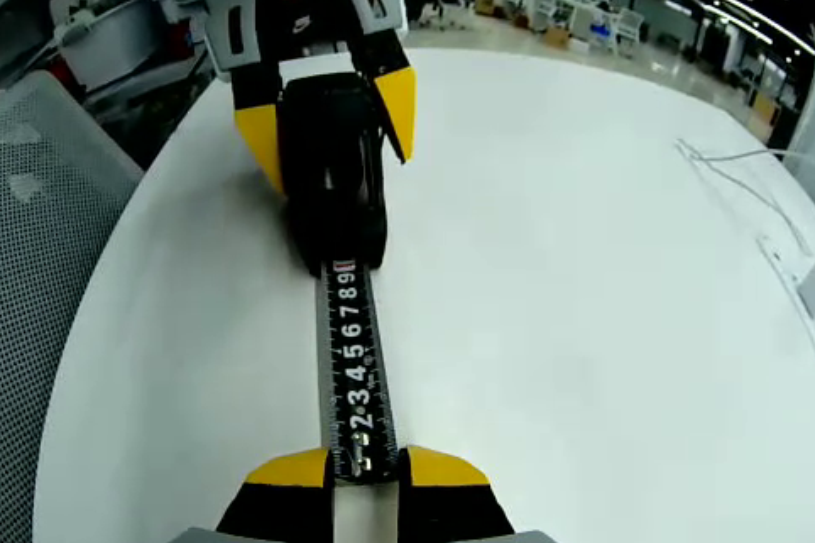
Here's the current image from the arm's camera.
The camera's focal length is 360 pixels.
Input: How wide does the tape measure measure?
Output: 0.025m
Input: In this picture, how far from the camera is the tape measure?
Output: 0.119m
